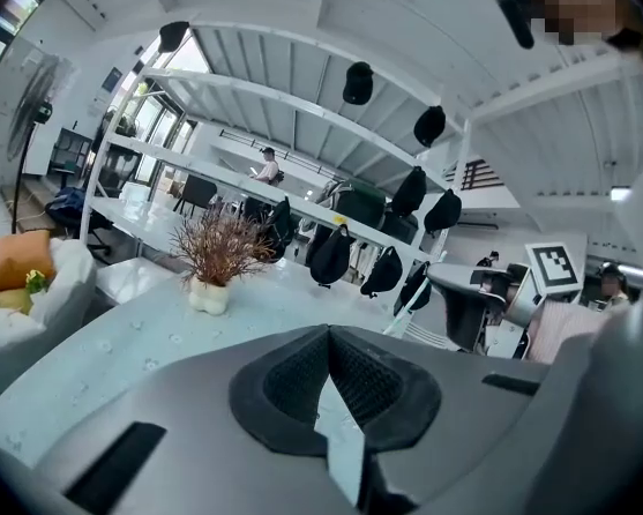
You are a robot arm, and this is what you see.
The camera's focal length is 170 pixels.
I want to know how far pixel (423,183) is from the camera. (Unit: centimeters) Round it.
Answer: 68 cm
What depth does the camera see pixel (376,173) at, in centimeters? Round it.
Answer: 108 cm
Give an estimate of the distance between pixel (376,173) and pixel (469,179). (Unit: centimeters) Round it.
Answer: 391 cm
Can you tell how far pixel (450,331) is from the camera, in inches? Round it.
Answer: 8 in
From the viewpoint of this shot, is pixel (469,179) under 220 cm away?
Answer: no
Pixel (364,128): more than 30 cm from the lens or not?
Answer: yes
